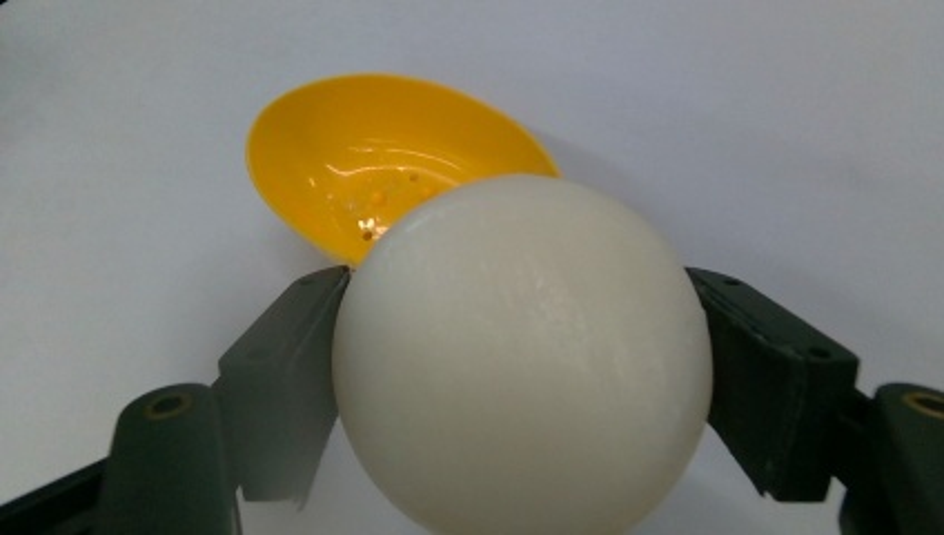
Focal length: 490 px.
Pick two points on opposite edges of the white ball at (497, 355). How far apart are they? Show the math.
Real size: about 6.2 cm
Edge pixels: (335, 355), (709, 355)
Size in pixels = 709 - 335 = 374 px
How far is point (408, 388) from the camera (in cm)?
7.3
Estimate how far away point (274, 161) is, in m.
0.185
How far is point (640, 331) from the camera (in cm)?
7.3
